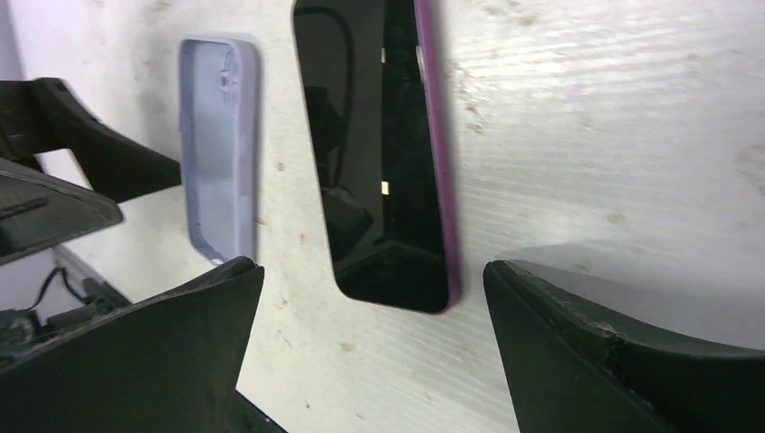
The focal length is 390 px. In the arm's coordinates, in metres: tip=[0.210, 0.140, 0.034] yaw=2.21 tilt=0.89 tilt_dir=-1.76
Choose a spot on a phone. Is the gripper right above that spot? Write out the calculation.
Phone: pixel (364, 40)
Going straight down, the gripper lands at: (411, 246)
Gap right in the image ~ -0.025 m
Gap up in the image ~ 0.085 m
Image right, in the arm's axes = (cos(yaw), sin(yaw)) = (cos(2.21), sin(2.21)) = (-0.597, 0.803)
Image up, in the arm's axes = (-sin(yaw), cos(yaw)) = (-0.803, -0.597)
Move = gap right * image right + gap up * image up = -0.025 * (-0.597, 0.803) + 0.085 * (-0.803, -0.597) = (-0.053, -0.071) m
New position = tip + move = (0.210, 0.140) + (-0.053, -0.071) = (0.157, 0.069) m
Length of the move = sqrt((-0.053)**2 + (-0.071)**2) = 0.089 m
Lined up (within 0.02 m)? 0.089 >= 0.02, so no
